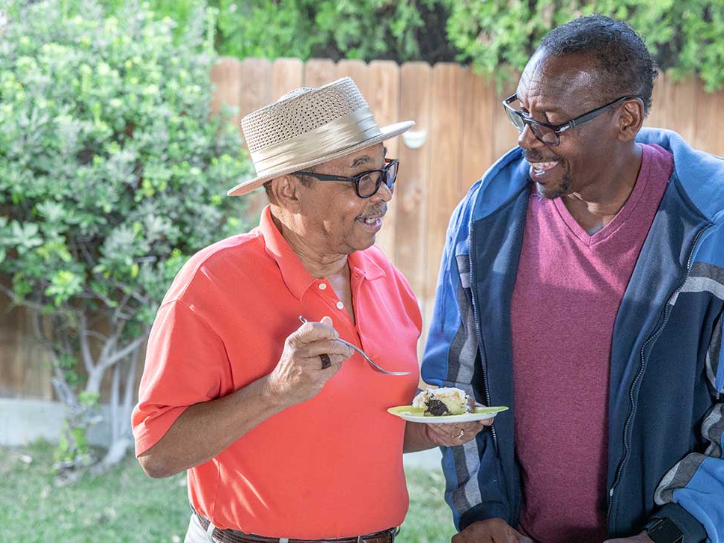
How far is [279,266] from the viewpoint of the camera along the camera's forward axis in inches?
89.2

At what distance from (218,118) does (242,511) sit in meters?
3.49

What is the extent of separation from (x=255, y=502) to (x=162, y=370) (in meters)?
0.41

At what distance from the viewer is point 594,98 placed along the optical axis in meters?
2.25

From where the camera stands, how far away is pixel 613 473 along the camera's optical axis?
2.22 meters

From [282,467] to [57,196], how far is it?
3.06 meters

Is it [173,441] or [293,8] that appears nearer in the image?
[173,441]

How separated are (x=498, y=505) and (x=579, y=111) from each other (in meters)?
1.09

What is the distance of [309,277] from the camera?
7.50 feet

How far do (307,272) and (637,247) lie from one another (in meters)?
0.87

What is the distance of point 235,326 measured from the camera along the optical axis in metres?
2.16

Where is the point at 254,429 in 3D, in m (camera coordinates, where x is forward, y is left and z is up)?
(2.18, 0.27, -0.40)

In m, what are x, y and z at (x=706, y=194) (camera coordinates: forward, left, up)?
(2.17, -0.86, 0.19)

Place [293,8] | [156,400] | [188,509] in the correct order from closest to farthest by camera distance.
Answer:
[156,400]
[188,509]
[293,8]

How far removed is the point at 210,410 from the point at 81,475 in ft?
11.3

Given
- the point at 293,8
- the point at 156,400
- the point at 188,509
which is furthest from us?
the point at 293,8

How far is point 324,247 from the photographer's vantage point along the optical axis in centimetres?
231

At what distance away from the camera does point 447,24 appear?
5.82 metres

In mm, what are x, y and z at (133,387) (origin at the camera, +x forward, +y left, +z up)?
(5536, 1460, -743)

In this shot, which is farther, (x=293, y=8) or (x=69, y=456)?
(x=293, y=8)

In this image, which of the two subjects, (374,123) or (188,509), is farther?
(188,509)

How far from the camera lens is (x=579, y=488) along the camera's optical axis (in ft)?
7.66

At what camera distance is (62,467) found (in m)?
5.19
